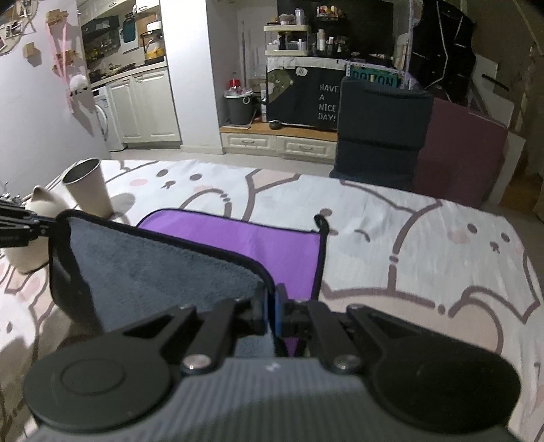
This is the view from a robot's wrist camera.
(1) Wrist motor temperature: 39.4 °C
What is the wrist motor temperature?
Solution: The wrist motor temperature is 39.4 °C.
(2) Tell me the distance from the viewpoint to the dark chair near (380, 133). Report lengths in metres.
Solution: 0.899 m
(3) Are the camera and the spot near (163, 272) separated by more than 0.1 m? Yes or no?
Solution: yes
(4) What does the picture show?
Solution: A black gripper reaches over a table with a spotted white cloth and a purple and grey piece of fabric, with chairs and a kitchen area behind.
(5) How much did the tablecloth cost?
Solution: The photo can't tell me what the tablecloth cost.
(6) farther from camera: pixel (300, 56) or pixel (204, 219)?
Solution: pixel (300, 56)
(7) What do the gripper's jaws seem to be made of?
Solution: Dark plastic or rubber
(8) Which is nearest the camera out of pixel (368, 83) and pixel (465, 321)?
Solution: pixel (465, 321)
